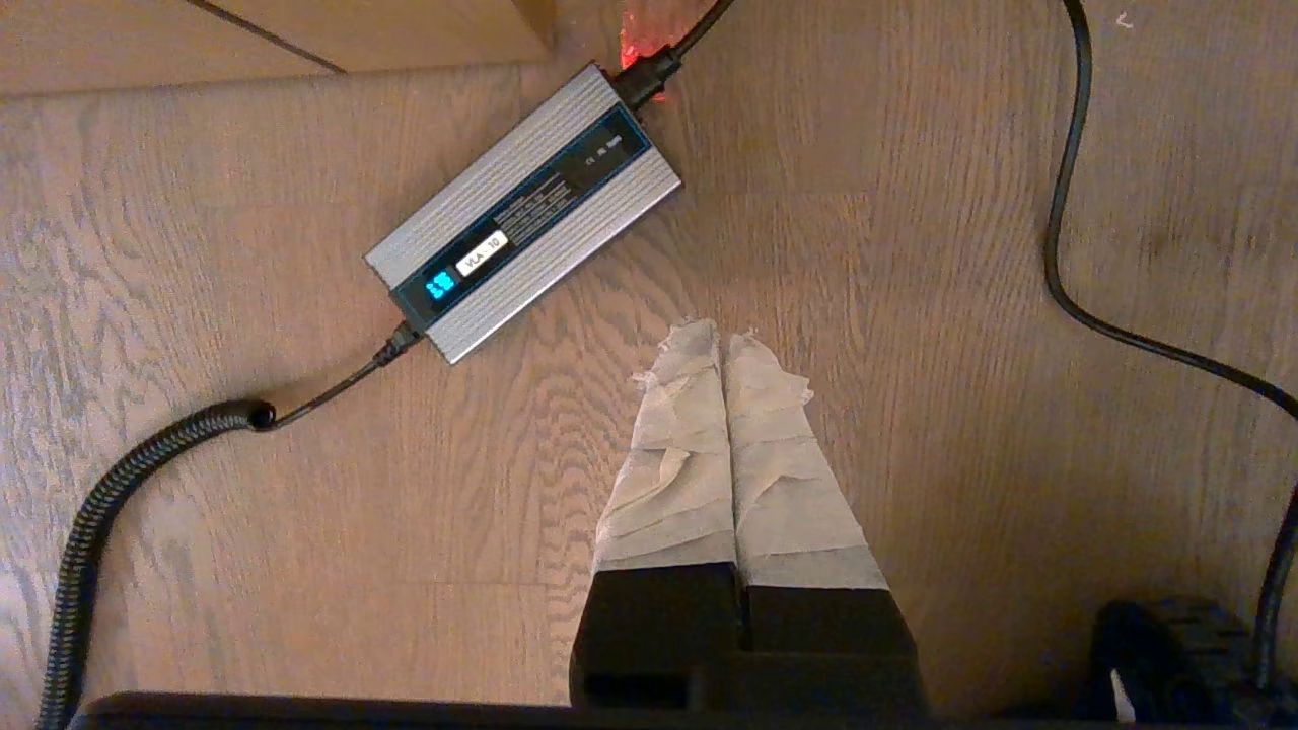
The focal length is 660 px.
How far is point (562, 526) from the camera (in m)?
0.545
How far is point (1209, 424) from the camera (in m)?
0.512
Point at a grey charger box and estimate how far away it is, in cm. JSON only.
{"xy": [574, 175], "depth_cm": 44.7}
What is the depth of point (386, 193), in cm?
49.4
